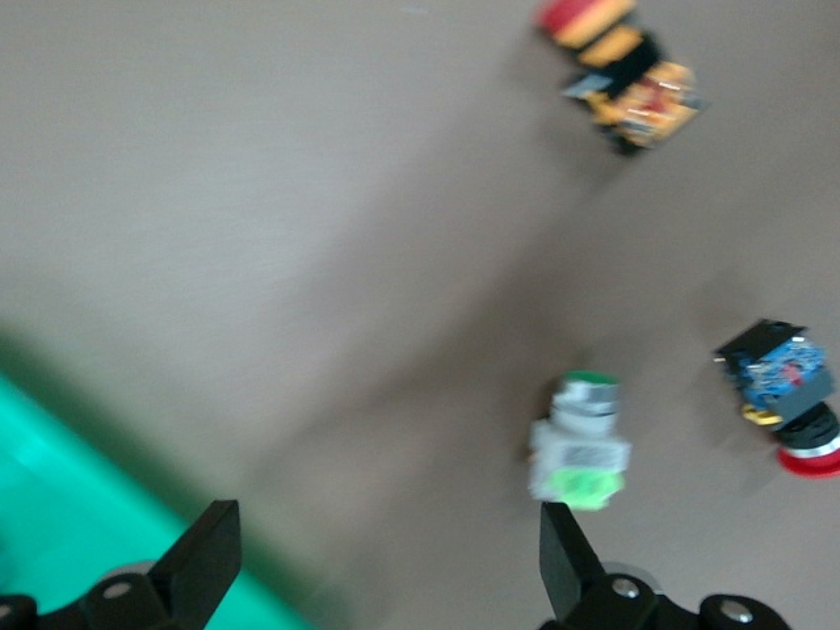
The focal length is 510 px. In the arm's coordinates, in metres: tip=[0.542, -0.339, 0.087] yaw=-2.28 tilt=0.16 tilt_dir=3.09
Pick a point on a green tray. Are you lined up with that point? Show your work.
Green tray: at (53, 525)
Going straight down, the gripper lands at: (385, 405)
Offset right in the image: about -0.163 m
Offset up in the image: about -0.049 m
Image right, in the arm's axes = (cos(yaw), sin(yaw)) = (cos(-2.28), sin(-2.28)) = (-0.651, -0.759)
Image up, in the arm's axes = (-sin(yaw), cos(yaw)) = (0.759, -0.651)
Move = offset right * image right + offset up * image up = -0.163 * (-0.651, -0.759) + (-0.049) * (0.759, -0.651) = (0.069, 0.156) m
New position = tip + move = (0.542, -0.339) + (0.069, 0.156) = (0.611, -0.183) m
Distance to move = sqrt(0.069^2 + 0.156^2) = 0.171 m
Lined up (within 0.02 m)? 0.171 >= 0.02, so no
